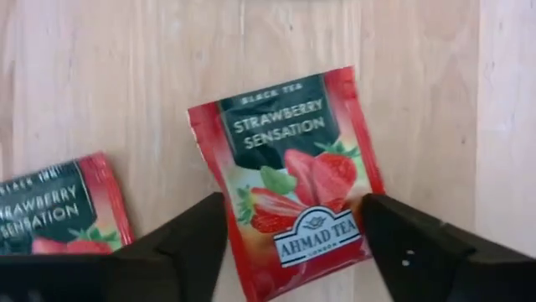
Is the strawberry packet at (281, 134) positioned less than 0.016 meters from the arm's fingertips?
No

